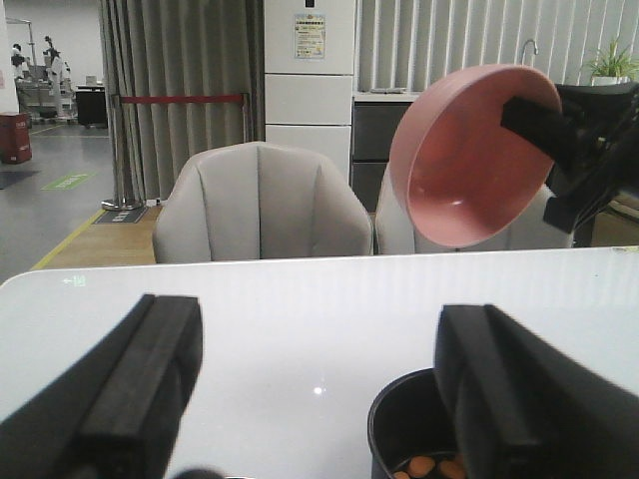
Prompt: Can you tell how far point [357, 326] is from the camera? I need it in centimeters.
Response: It's roughly 67.6 centimeters from the lens.

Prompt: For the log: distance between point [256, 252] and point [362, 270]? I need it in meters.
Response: That's roughly 0.402 meters.

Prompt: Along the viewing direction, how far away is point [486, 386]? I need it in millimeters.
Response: Approximately 84 millimeters.

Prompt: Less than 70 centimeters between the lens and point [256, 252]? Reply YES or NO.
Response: NO

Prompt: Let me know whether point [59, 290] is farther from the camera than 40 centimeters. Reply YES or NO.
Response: YES

